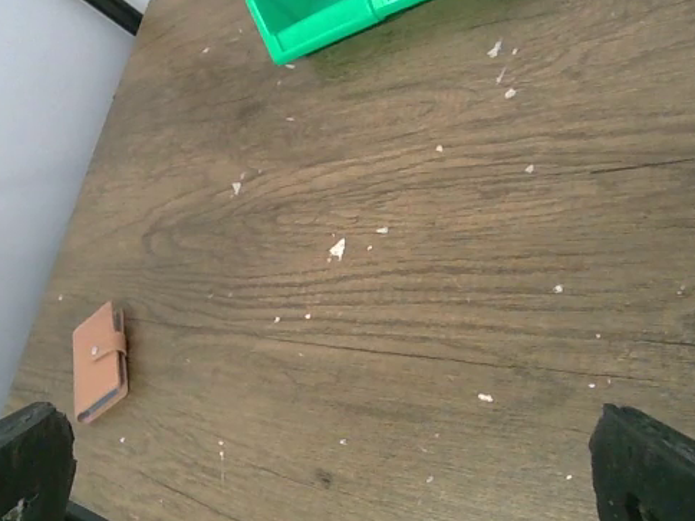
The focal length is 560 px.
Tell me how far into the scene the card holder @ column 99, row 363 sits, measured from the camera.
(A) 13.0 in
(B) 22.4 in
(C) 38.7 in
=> (B) 22.4 in
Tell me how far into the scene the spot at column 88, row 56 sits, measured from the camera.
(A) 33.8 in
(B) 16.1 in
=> (A) 33.8 in
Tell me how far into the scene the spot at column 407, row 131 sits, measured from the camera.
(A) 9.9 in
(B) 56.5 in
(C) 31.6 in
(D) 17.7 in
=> (D) 17.7 in
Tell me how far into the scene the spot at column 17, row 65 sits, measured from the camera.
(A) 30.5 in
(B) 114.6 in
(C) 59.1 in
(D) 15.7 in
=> (A) 30.5 in
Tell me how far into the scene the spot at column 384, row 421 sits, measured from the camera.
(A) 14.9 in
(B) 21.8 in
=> (A) 14.9 in
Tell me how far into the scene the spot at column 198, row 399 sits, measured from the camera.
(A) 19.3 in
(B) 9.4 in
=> (A) 19.3 in
